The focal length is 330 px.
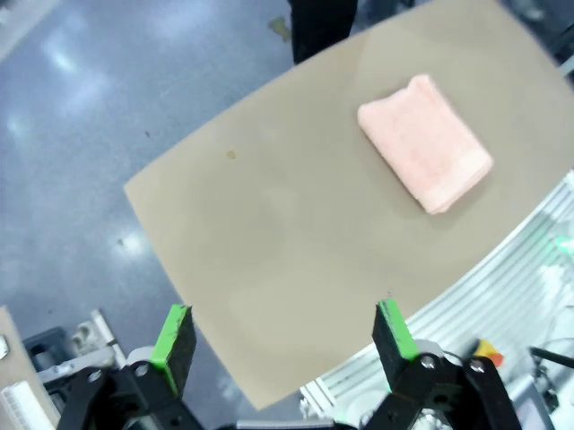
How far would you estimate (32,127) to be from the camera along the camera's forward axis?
5.971 ft

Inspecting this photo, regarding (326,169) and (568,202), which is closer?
(326,169)

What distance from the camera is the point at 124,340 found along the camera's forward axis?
5.159ft

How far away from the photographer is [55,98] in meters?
1.83

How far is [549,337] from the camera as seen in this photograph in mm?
696

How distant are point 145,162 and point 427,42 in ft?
4.95

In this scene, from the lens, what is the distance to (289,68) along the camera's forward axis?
1.67 m

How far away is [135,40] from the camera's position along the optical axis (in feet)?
5.93

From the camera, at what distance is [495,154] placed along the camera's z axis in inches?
25.13

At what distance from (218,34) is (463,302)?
6.233 feet

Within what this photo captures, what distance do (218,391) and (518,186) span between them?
64.33 inches

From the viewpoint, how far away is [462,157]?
0.58m

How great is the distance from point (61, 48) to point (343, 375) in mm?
2862

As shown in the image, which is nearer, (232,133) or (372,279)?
(372,279)

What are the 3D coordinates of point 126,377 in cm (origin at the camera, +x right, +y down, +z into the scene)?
(-5.6, 5.5, 9.5)

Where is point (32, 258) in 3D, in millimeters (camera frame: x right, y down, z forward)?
(-1678, 253, 1684)

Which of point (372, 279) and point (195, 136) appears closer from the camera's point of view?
point (372, 279)

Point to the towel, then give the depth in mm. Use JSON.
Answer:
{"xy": [425, 144], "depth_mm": 592}
